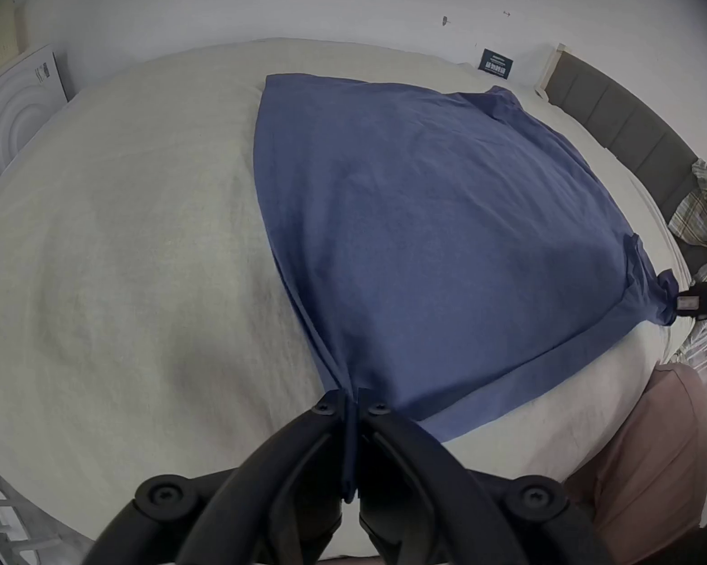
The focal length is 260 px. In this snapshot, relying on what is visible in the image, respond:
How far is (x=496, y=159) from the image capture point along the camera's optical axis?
0.276 m

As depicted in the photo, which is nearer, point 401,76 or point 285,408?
point 285,408

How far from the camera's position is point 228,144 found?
8.65 inches

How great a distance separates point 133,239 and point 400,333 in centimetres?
21.5

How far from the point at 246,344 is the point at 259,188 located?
0.127 m

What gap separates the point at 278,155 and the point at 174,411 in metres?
0.221

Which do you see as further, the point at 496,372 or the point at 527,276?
the point at 527,276

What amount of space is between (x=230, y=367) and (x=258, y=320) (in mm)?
33

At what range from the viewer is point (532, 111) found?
51.7 cm

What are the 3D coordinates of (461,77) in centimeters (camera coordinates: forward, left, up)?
(54.7, -31.7, 59.2)

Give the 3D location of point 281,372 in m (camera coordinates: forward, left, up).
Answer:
(0.135, 0.040, -0.050)

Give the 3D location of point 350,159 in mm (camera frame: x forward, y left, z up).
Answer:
(220, 2, 113)

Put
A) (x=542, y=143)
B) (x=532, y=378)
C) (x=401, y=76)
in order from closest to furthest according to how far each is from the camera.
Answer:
(x=532, y=378)
(x=542, y=143)
(x=401, y=76)

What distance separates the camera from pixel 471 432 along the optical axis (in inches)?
5.28

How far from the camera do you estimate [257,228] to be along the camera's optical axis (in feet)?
0.578

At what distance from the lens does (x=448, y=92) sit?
40.8 centimetres

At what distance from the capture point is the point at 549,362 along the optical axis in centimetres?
15.8

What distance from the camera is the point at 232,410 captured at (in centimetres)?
12.0

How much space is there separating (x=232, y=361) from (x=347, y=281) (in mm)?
86

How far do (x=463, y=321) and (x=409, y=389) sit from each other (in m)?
0.060

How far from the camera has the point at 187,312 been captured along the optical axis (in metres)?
0.139

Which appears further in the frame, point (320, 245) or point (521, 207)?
point (521, 207)

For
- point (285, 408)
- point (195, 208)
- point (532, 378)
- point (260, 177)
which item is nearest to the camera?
point (285, 408)
